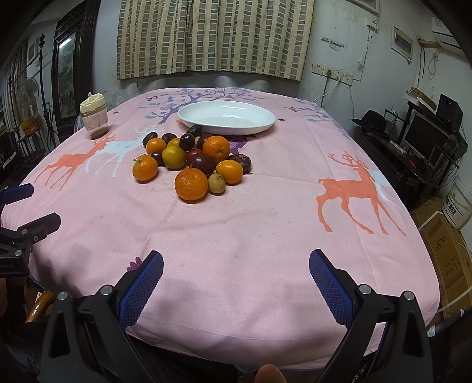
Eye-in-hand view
Operator: Would you mind estimating how wide the orange at (191,182) is? Answer in a sentence.
Robot: The breadth of the orange at (191,182) is about 4.3 cm.
Operator: Quick one: the orange at (191,182) or the white plate at (218,116), which is farther out from the camera? Answer in a sentence.
Robot: When the white plate at (218,116) and the orange at (191,182) are compared by camera distance, the farther is the white plate.
